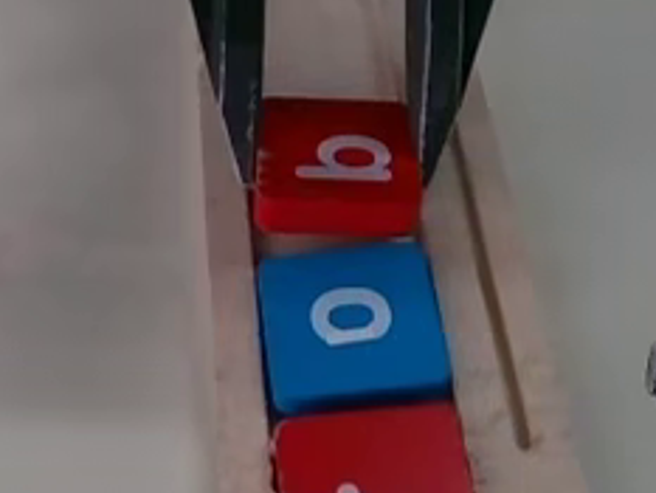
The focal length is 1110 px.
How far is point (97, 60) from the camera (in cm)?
24.4
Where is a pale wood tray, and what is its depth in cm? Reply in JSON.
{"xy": [333, 7], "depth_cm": 24.5}
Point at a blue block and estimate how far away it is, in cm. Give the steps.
Location: (353, 328)
Opposite edges: (262, 338), (438, 316)
Size in pixels = sqrt((438 - 262)^2 + (338 - 316)^2) = 177 px
Real size: about 3.0 cm
Distance = focal length * real size / size in pixels = 1110 * 3.0 / 177 = 18.8 cm
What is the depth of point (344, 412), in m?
0.183
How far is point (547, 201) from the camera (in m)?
0.211
